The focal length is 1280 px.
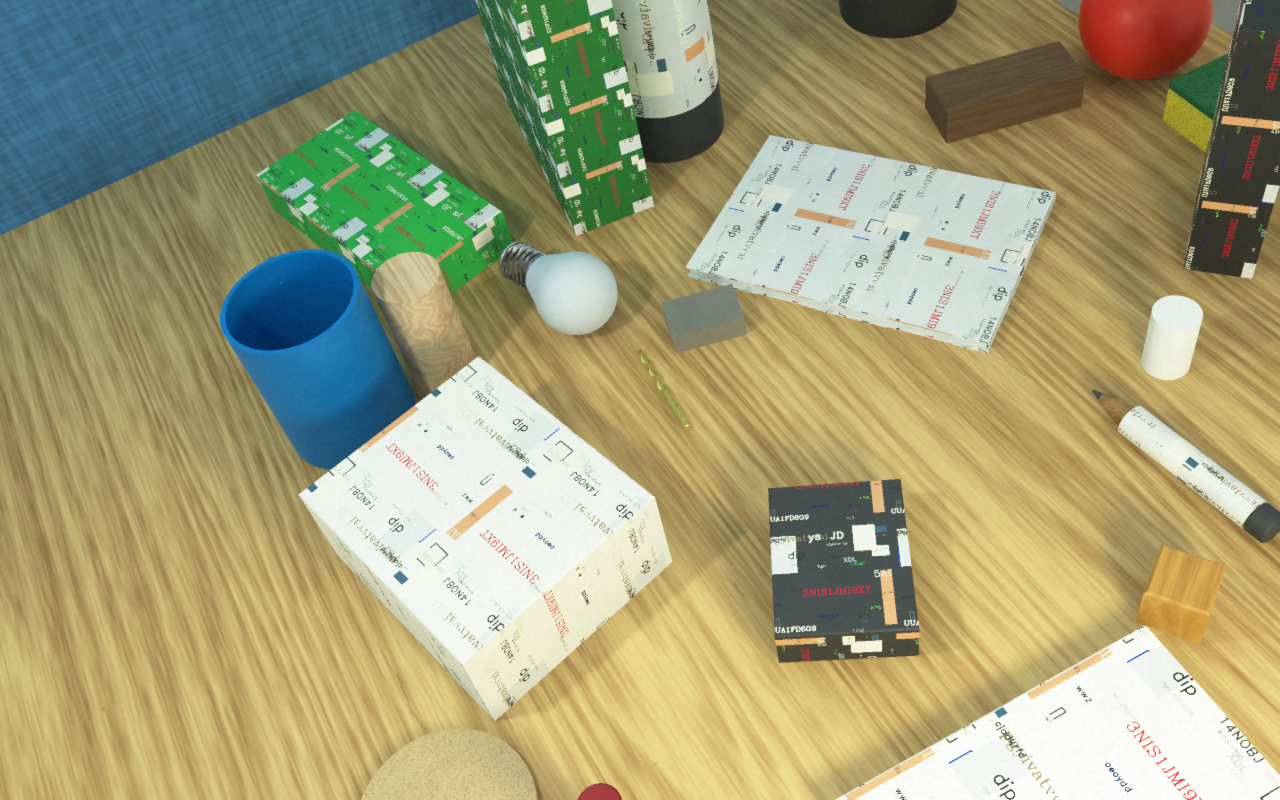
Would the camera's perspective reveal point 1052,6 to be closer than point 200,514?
No

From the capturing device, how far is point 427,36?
41.04 inches

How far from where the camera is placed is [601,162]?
32.57 inches

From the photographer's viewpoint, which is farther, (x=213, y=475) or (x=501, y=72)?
(x=501, y=72)

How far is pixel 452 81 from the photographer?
3.279 feet

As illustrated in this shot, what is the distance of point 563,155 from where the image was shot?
812mm

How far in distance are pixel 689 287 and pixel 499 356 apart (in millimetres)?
129

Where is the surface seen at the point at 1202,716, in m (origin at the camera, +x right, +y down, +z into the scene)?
(0.254, 0.143, 0.578)

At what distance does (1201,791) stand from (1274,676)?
0.08 metres

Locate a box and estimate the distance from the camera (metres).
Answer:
(490, 532), 0.644 metres

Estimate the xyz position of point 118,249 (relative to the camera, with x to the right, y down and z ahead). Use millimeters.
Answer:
(-382, -110, 936)

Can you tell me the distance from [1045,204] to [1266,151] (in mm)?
145

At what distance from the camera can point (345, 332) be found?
70.0cm

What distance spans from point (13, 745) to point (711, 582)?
0.39 meters

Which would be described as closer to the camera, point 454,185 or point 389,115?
point 454,185

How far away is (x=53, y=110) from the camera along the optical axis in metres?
0.93

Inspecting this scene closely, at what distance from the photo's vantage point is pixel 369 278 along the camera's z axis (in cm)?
85.0

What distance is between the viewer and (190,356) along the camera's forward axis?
85.3cm
